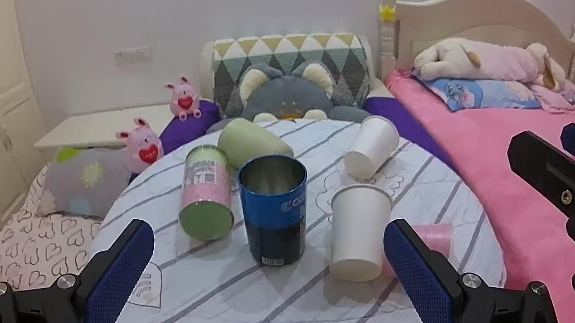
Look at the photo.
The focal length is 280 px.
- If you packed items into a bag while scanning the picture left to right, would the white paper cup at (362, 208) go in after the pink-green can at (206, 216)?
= yes
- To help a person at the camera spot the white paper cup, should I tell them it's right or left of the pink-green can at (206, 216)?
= right
